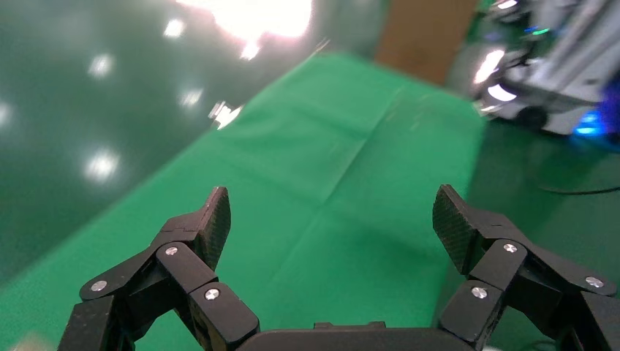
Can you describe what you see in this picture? My open black gripper is in front of a flat green sheet on a shiny dark green surface, with a brown panel and a blurry white machine with a blue light in the background.
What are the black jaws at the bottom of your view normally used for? Gripping and picking up objects.
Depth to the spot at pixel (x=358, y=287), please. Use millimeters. 539 mm
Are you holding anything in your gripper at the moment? No, nothing is held between my gripper's jaws.
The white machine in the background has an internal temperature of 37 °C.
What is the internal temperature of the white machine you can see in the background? Its internal temperature is 37 °C.
